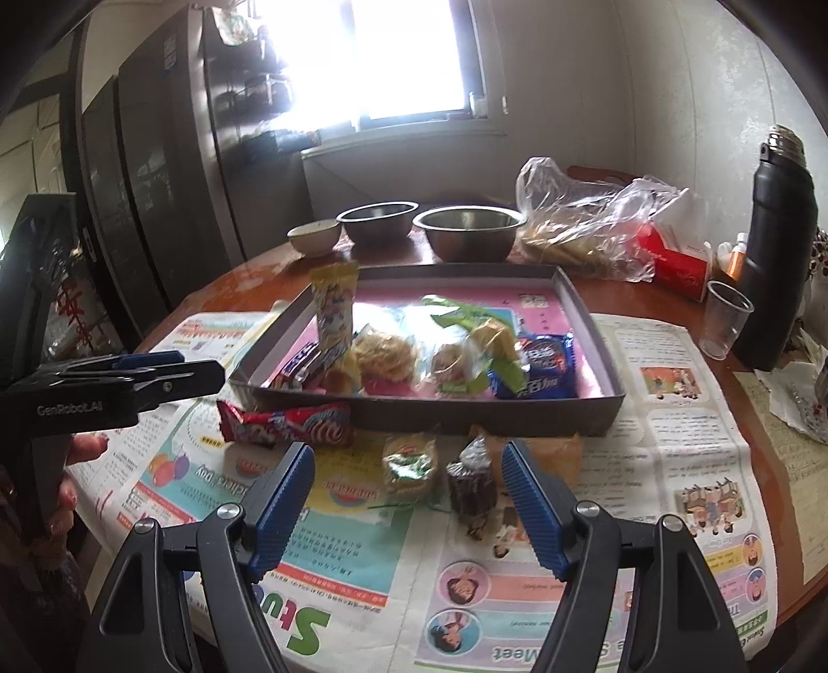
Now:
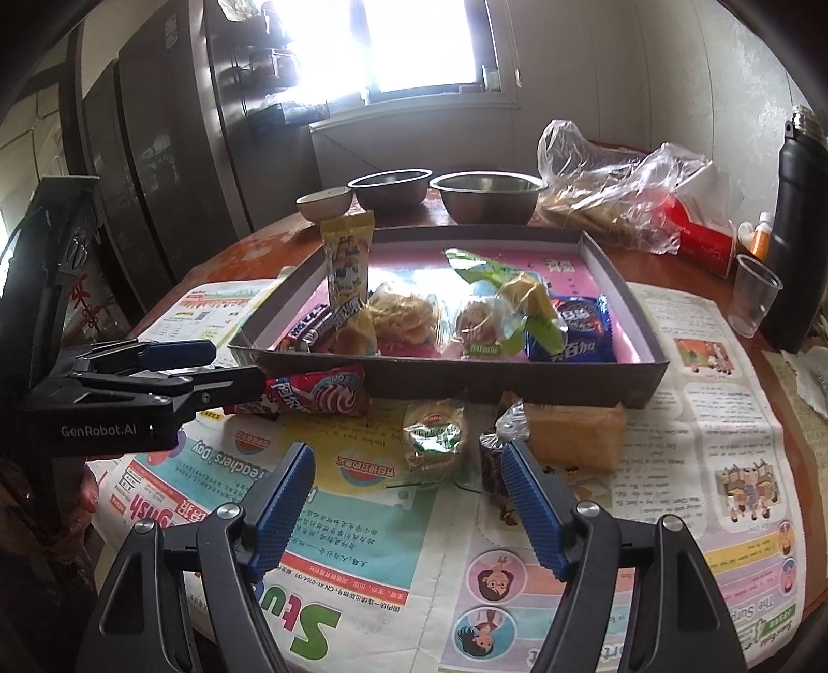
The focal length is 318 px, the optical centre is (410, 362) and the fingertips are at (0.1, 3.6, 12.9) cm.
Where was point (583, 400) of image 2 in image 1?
[544, 431]
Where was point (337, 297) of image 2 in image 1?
[325, 341]
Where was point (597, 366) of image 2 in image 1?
[557, 402]
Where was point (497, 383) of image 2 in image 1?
[466, 417]
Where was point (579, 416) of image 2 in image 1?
[536, 447]
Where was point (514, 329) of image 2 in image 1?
[480, 370]
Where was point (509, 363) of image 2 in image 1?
[476, 401]
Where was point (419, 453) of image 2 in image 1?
[395, 479]
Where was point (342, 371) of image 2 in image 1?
[330, 408]
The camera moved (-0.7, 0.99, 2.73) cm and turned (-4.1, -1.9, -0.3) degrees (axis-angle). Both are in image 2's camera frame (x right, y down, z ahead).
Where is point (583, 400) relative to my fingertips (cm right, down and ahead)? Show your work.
Same point in image 1: (544, 431)
Lens distortion: too large to triangulate
Depth by eye ≈ 17.2 cm
Right of the camera ≈ 10.5 cm
Down from the camera ≈ 2.3 cm
From the fingertips = (right, down, depth) − fingertips = (10.5, 2.3, 17.2) − (0.1, 3.6, 12.9) = (10.4, -1.3, 4.3) cm
If I closed now, would that point be between the fingertips? no
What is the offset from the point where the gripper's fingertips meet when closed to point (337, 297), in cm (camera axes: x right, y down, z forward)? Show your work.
Same point in image 1: (325, 341)
Lens distortion: too large to triangulate
Depth by eye ≈ 20.1 cm
Right of the camera ≈ -4.8 cm
Down from the camera ≈ -4.2 cm
From the fingertips = (right, down, depth) − fingertips = (-4.8, -4.2, 20.1) − (0.1, 3.6, 12.9) = (-4.9, -7.8, 7.2) cm
If I closed now, would that point be between the fingertips? no
